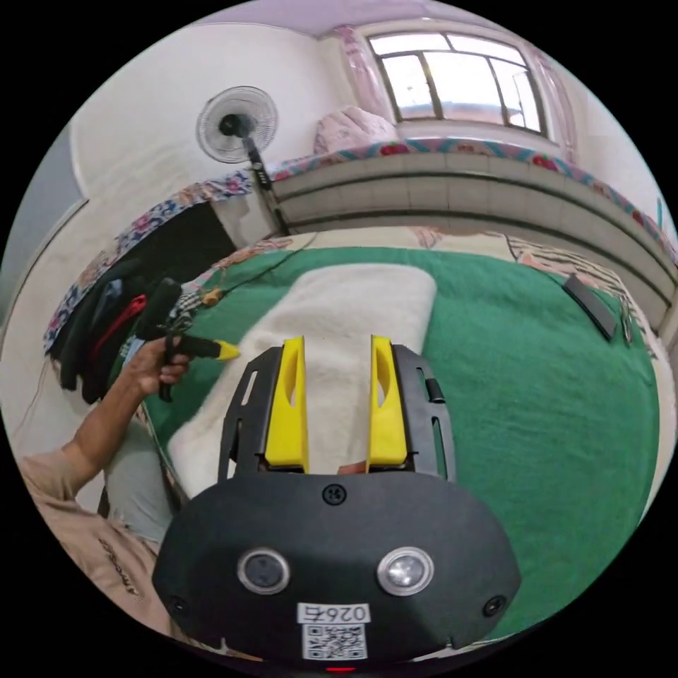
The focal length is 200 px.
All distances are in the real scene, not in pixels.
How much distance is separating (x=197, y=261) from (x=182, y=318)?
764mm

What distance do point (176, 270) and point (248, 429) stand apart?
154.0cm

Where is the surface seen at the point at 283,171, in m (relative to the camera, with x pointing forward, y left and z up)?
(1.245, 0.471, 1.429)

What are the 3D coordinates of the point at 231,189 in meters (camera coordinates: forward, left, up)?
(1.160, 0.872, 1.234)

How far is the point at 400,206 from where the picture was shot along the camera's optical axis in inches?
45.10

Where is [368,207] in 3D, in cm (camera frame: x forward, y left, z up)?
(126.2, -21.0, 100.5)

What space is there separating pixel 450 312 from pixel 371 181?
1279mm

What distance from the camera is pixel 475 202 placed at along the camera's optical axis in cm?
86.2

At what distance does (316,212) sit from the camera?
4.839 feet

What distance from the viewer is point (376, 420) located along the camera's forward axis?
72 millimetres

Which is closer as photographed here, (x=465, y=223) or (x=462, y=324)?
(x=462, y=324)

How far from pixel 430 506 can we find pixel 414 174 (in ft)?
4.86

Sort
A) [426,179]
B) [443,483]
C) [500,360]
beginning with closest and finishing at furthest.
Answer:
[443,483]
[500,360]
[426,179]

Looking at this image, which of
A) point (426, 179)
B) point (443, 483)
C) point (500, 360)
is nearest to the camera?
point (443, 483)

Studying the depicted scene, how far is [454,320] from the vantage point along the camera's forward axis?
13.40 inches

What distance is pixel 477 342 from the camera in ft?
0.98

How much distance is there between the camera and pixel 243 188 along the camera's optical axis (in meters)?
1.25

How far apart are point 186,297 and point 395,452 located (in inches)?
39.55

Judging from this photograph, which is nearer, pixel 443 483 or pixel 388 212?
pixel 443 483

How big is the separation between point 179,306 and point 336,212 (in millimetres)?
1337

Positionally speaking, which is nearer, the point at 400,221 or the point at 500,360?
the point at 500,360

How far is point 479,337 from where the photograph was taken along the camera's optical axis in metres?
0.30

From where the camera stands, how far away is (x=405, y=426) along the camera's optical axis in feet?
0.23
